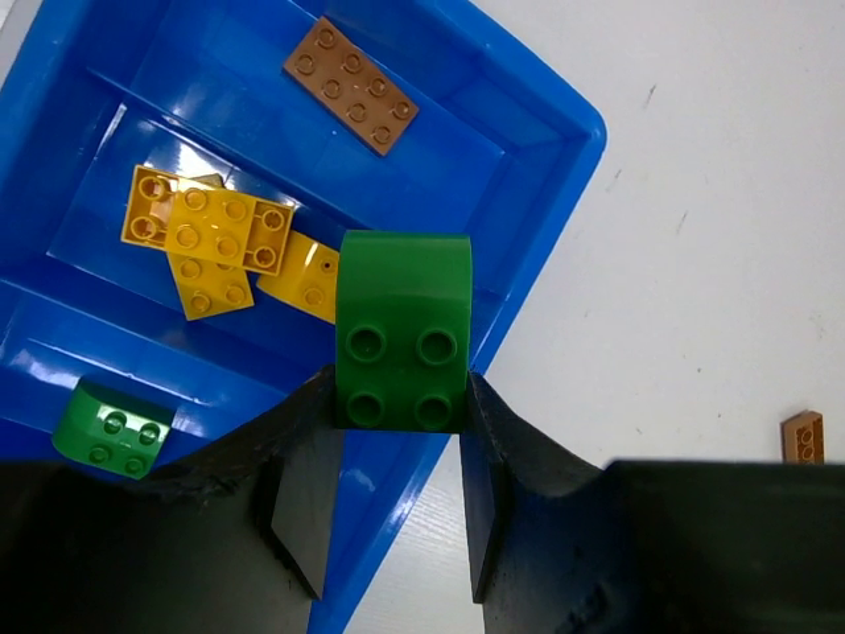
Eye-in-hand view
Q1. How wide do my fingers need to spread to hold the green lego at (403, 283)? I need it in centimeters. No need to be exact. Leave out the unit.
A1. 3

Q2. For this image, determine the depth of the blue tray. I need it in centimeters. No need to be exact. Leave out the unit.
A2. 24

Q3. How long is the green lego at (403, 283) please? I need it in centimeters. No need to be exact. Leave out the unit.
A3. 5

Q4. what is distance between the green lego at (403, 283) and the blue tray at (177, 86)
I need it in centimeters. No need to be exact. Leave out the unit.
A4. 19

